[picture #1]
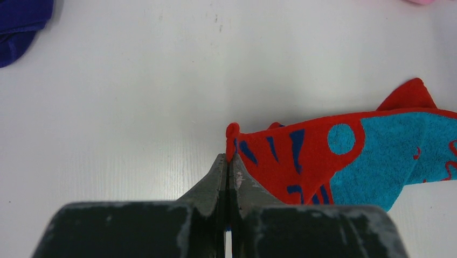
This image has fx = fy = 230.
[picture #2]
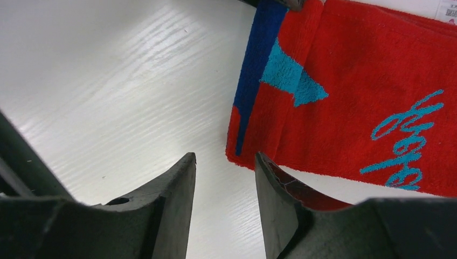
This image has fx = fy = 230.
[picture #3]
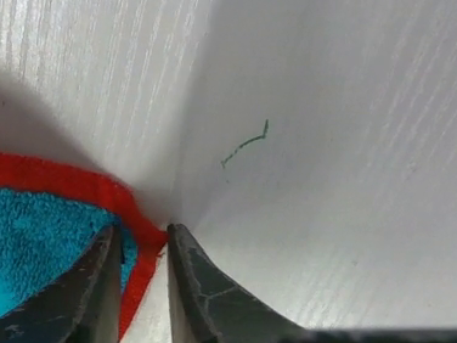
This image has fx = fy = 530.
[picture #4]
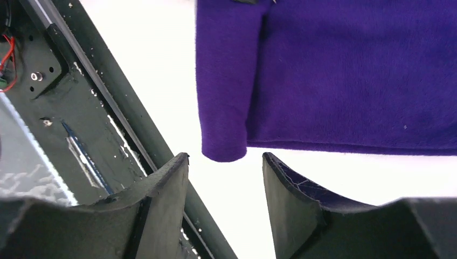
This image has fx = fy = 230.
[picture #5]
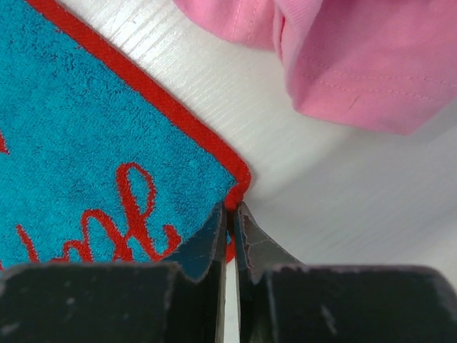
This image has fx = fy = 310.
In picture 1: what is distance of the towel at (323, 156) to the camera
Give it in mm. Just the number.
313
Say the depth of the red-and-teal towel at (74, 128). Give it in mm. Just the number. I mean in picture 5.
150
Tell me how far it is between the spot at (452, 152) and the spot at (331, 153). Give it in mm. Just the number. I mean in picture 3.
29
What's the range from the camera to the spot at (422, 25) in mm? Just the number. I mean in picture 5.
111
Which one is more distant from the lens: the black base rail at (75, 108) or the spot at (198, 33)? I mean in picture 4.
black base rail at (75, 108)
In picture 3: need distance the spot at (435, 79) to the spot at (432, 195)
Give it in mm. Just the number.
33
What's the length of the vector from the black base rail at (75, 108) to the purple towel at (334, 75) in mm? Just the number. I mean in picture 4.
276
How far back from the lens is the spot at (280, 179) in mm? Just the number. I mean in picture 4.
100
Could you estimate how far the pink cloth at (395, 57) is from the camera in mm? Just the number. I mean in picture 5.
117
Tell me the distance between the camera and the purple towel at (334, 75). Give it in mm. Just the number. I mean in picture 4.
186
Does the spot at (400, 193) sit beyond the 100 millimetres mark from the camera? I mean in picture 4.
yes
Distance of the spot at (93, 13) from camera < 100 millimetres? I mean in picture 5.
no
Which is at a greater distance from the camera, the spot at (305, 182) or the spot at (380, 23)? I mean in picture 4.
spot at (380, 23)
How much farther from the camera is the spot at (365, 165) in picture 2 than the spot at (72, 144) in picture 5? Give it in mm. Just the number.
38
